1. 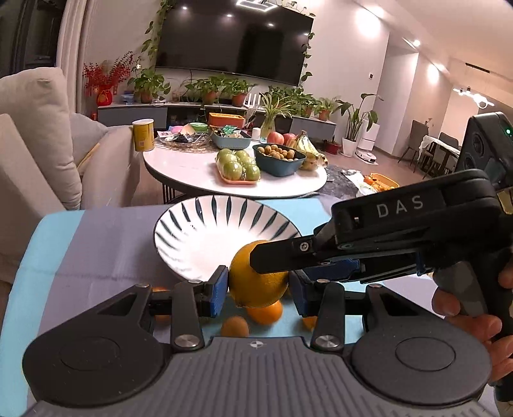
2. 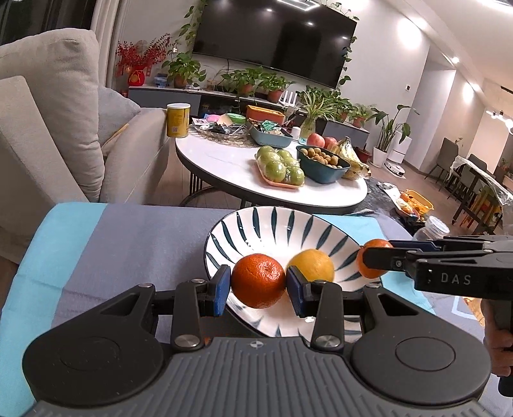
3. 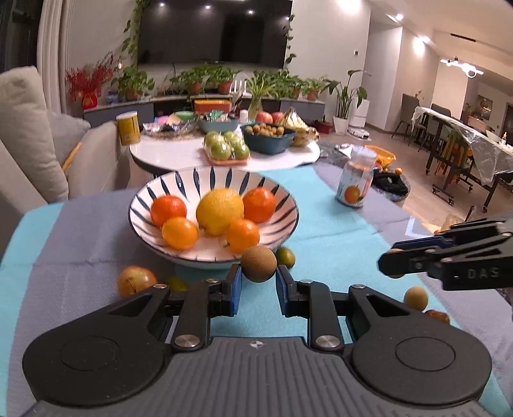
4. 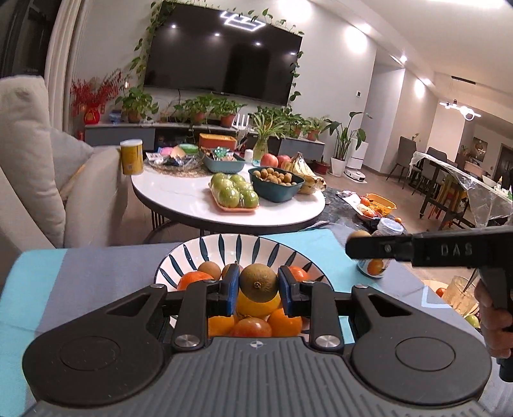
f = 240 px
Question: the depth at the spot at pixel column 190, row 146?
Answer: Maybe 111.9 centimetres.

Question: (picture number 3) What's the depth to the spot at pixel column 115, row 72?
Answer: About 168.7 centimetres.

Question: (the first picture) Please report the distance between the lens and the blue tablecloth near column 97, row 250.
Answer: It's about 25.4 centimetres away.

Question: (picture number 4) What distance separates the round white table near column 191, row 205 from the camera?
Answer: I'd say 68.2 centimetres.

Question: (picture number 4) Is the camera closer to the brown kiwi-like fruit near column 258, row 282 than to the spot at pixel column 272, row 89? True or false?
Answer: true

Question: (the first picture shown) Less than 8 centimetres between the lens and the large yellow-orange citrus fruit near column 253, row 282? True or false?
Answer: false

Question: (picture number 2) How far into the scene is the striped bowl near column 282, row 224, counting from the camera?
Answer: Somewhere near 29.3 centimetres.

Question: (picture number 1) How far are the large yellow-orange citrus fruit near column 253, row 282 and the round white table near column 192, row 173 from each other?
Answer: Approximately 67.4 centimetres.

